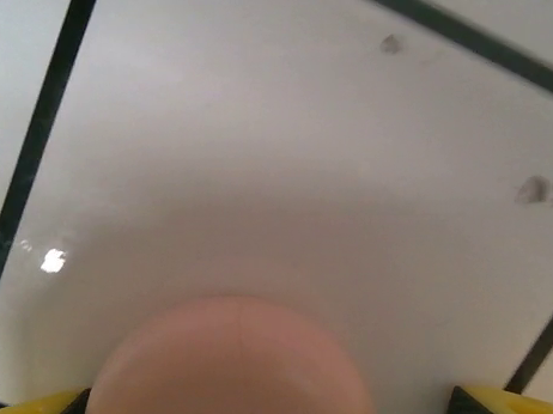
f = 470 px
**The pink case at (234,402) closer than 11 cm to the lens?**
Yes

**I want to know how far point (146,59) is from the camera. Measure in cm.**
About 7.8 cm.

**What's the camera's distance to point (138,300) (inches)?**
Roughly 3.3 in.

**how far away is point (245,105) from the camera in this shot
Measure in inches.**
I'd say 3.1 in.

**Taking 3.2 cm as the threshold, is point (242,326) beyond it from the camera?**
Yes

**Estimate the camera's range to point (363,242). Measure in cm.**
Depth: 8.3 cm.

